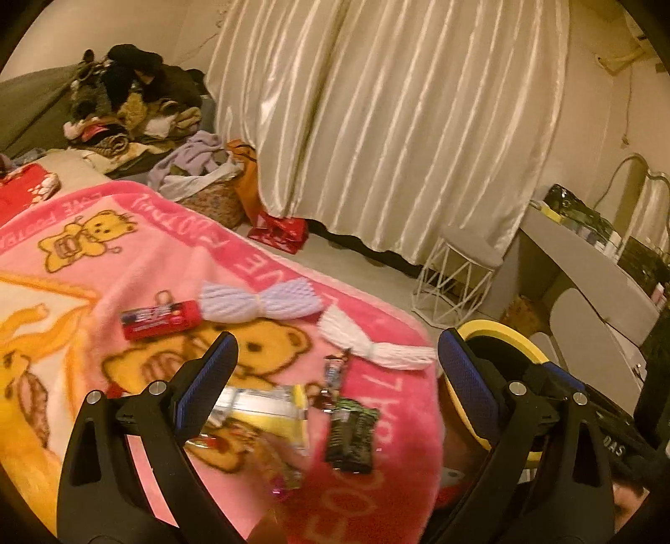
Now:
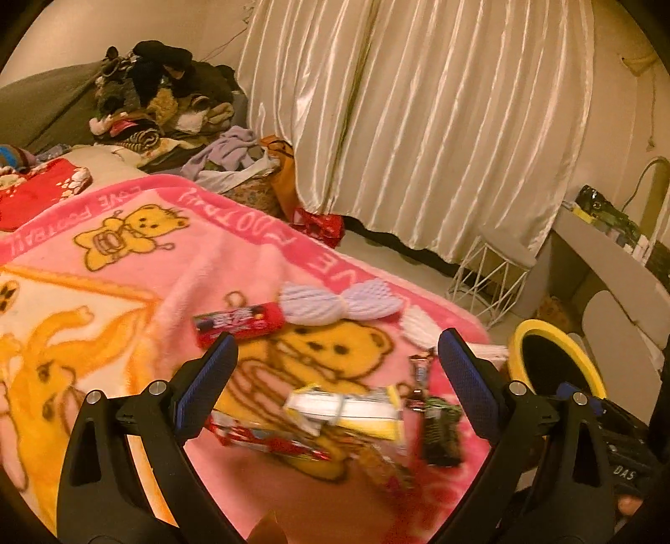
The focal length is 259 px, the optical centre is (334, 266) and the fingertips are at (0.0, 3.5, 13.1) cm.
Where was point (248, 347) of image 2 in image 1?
[167, 341]
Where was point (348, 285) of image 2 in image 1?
[271, 285]
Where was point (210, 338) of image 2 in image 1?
[133, 331]
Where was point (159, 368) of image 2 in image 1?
[92, 356]
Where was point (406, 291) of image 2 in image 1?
[335, 291]
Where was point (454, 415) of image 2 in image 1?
[365, 419]
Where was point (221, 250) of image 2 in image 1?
[158, 252]
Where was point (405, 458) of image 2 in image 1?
[305, 459]
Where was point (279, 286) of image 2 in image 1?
[201, 285]
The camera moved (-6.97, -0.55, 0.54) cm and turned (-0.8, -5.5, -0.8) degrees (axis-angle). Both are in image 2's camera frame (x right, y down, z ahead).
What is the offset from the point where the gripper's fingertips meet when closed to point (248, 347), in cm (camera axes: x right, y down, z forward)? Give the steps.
Same point in image 1: (167, 341)
Lens distortion: too large to triangulate
Depth by eye: about 23.2 cm
Right of the camera: about -8.4 cm
Down from the camera: about 7.9 cm
From the fingertips = (right, down, depth) - fingertips = (-8.4, 7.9, 23.2) - (0.0, 3.5, 13.1) = (-8.4, 4.4, 10.1) cm
Between the fingers? no
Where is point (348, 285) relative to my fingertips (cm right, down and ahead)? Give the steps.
Same point in image 1: (271, 285)
Lens distortion: small
With the camera's turn undone = (271, 285) rotated by (0.8, 5.5, 0.8) degrees = (297, 280)
Parallax in x = 297 - 348 = -51 px
Pixels from centre = 297 - 334 = -37 px
Depth = (focal length * move right - pixels from centre * move ahead) / parallax = (259 * (-6.97) - (-37) * 0.54) / (-51) = (-1805.23 - (-19.98)) / (-51) = -1785.25 / (-51) = 35.0 cm
Right of the camera = (x - centre x) * depth / focal length = (348 - 334) * 35.0 / 259 = 1.9 cm
Down from the camera = (y - centre y) * depth / focal length = (285 - 266) * 35.0 / 259 = 2.6 cm
From the fingertips = (right, down, depth) - fingertips = (1.9, 2.6, 35.0) - (0.0, 3.5, 13.1) = (1.9, -0.9, 21.9) cm
Between the fingers? no
